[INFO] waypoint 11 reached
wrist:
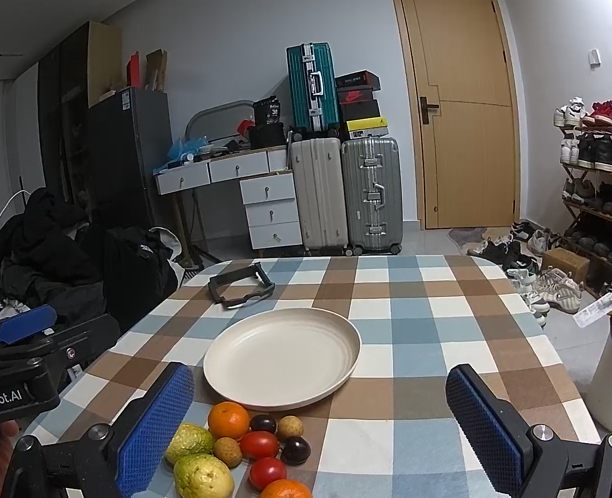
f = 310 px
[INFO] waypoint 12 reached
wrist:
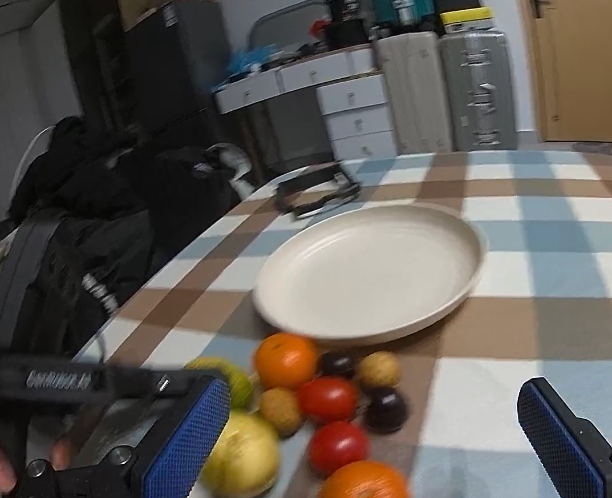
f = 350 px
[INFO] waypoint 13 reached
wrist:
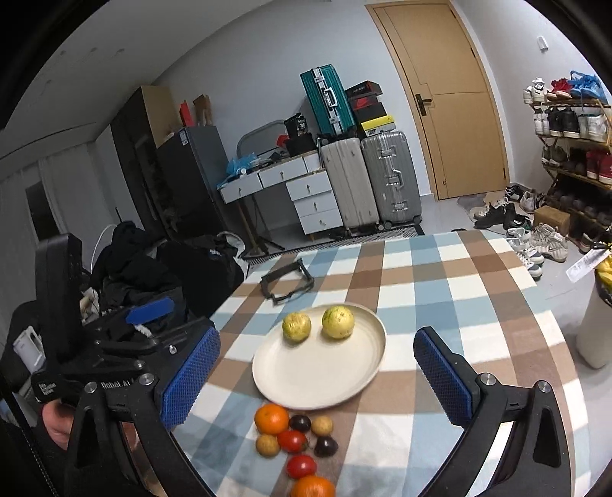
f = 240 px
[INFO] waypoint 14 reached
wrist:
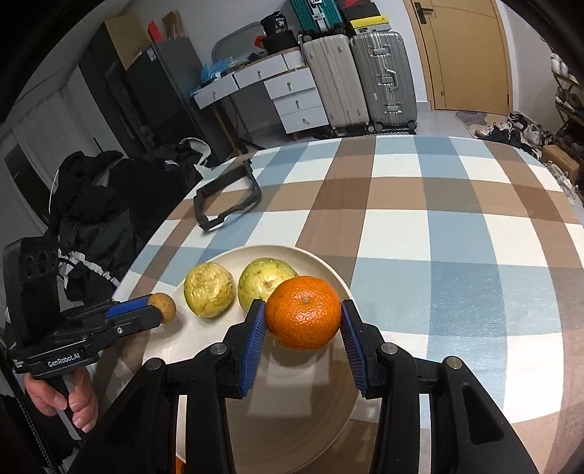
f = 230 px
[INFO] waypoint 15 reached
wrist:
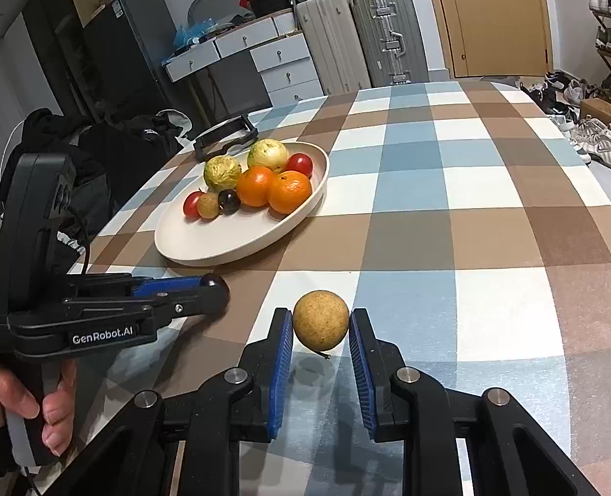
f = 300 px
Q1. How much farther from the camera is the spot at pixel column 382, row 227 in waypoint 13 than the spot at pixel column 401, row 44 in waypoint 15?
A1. 1.6 feet

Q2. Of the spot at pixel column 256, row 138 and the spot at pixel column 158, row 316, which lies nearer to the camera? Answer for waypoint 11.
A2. the spot at pixel column 158, row 316

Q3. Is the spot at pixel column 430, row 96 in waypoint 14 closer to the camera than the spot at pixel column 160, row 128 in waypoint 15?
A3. no

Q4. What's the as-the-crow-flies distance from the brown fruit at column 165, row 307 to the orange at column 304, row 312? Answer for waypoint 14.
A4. roughly 0.4 feet

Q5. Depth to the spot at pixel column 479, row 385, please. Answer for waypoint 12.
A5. roughly 0.6 feet

